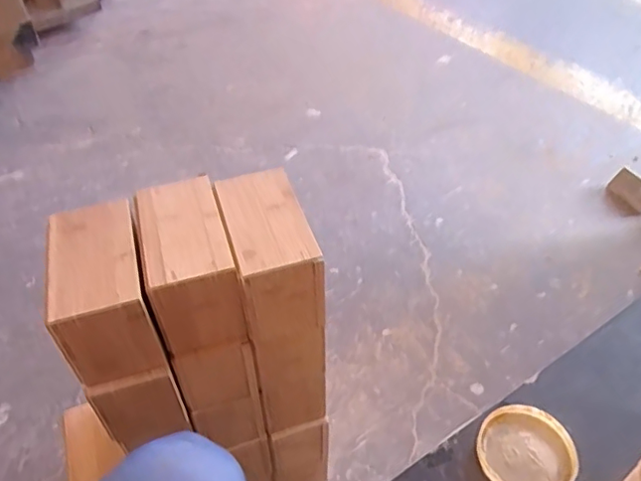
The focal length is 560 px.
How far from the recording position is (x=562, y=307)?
1105 mm

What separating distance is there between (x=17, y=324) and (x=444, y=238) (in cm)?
87.5

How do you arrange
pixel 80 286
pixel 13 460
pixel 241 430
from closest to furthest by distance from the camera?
pixel 80 286 → pixel 241 430 → pixel 13 460

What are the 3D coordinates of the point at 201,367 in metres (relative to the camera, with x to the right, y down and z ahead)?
(-0.124, 0.132, 0.580)

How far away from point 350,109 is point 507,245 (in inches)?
25.29

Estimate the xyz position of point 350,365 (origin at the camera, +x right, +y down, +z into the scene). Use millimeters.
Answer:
(54, 225, 1008)

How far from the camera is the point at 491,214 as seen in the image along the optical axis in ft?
4.25

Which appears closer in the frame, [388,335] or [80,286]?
[80,286]

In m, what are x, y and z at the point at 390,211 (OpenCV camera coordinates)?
(0.163, -0.069, 1.309)

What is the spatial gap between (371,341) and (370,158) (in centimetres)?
56.1

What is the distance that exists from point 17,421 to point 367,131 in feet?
3.52

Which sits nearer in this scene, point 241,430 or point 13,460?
point 241,430

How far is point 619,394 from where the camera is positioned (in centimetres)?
55.4

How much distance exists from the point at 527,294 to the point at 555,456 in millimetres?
667

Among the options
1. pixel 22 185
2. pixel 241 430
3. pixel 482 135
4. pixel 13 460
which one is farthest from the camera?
pixel 482 135

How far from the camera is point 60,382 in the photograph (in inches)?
39.36

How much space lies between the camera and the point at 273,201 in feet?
1.86

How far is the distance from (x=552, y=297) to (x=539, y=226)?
21.0 centimetres

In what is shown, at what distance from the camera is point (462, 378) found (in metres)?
0.99

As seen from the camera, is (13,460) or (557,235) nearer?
(13,460)

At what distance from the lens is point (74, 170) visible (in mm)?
1414

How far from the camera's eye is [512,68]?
1790 mm

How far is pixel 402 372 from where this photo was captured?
1.00 m
